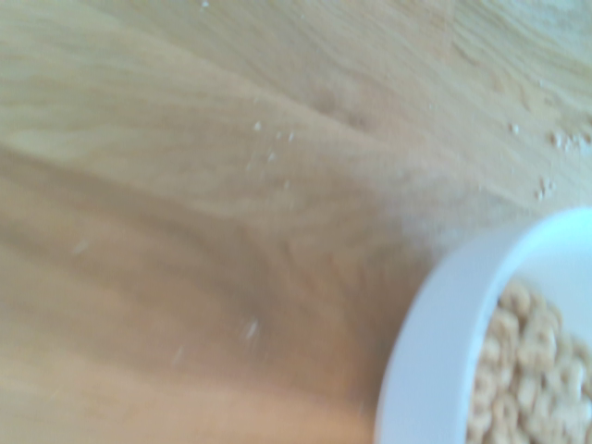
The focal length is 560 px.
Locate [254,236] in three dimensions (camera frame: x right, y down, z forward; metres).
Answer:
(-0.014, 0.006, 0.183)

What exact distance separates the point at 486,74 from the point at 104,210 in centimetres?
18.4

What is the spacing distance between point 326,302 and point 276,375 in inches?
1.20

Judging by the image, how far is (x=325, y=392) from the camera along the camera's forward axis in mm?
185

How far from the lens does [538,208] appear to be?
10.29 inches

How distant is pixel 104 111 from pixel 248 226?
0.182 feet

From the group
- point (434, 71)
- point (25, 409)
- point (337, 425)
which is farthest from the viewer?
point (434, 71)

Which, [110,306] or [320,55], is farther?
[320,55]

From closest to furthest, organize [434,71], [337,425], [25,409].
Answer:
1. [25,409]
2. [337,425]
3. [434,71]

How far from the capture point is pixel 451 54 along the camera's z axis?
0.25 metres

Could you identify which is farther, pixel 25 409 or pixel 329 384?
pixel 329 384

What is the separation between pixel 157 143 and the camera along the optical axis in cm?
17.3

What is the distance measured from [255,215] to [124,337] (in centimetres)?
5.6

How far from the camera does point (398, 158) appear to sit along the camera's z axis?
22.2 centimetres

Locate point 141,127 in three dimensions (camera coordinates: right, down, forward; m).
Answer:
(-0.048, -0.028, 0.171)

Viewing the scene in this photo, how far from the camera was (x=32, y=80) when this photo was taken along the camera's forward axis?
0.16m

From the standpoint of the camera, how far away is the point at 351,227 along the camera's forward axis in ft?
0.67

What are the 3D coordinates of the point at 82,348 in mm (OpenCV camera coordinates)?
(-57, 34, 149)

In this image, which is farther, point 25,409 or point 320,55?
point 320,55

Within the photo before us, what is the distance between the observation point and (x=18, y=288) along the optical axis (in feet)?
0.47

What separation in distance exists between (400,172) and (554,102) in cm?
11.4

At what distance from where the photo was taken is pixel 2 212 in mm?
147

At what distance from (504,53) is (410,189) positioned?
0.10m
